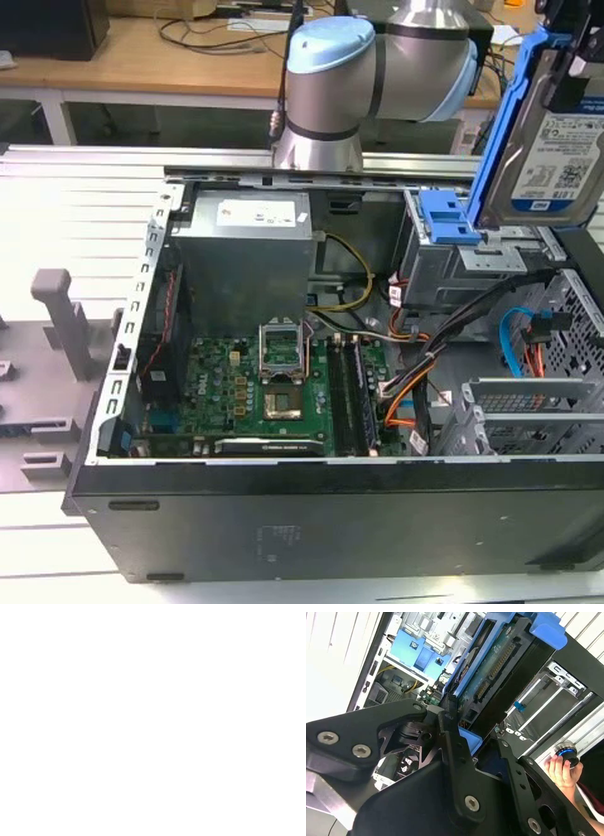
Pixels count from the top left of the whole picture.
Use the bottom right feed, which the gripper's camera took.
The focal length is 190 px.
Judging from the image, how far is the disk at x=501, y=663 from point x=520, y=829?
Around 8.5 cm.
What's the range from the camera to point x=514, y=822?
Around 6.9 cm.
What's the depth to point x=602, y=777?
Around 81.6 cm.
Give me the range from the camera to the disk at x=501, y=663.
Around 10.9 cm.
